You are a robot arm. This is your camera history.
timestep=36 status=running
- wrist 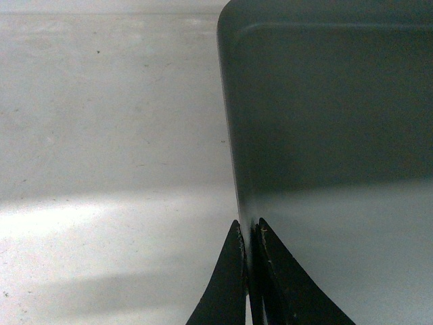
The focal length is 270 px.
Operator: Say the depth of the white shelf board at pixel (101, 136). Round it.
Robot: approx. 21 centimetres
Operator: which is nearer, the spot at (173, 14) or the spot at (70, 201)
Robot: the spot at (70, 201)
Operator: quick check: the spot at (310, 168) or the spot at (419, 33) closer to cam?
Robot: the spot at (310, 168)
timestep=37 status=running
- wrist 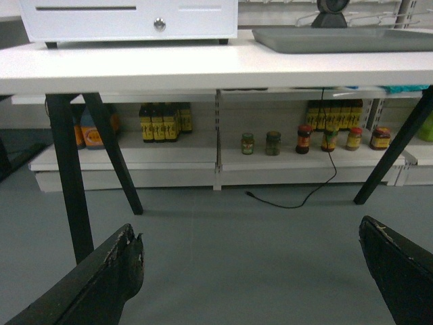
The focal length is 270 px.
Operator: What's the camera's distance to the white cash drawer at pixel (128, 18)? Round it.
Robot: approx. 51 centimetres
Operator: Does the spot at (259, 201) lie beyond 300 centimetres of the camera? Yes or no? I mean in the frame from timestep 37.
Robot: no
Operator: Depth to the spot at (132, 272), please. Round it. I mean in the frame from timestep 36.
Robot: approx. 16 centimetres
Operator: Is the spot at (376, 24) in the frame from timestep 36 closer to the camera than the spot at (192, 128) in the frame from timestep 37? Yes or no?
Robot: yes
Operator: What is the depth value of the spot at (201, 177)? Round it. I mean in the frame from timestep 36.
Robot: approx. 20 centimetres
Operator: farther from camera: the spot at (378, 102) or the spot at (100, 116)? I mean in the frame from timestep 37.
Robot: the spot at (378, 102)
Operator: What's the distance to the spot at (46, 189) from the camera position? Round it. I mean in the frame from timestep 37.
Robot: approx. 138 centimetres
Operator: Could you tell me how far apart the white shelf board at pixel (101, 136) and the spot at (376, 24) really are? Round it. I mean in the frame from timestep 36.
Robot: approx. 20 centimetres
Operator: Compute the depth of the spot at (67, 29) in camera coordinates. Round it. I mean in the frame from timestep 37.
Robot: approx. 51 centimetres
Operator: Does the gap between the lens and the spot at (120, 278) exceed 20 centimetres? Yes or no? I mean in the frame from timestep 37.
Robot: no
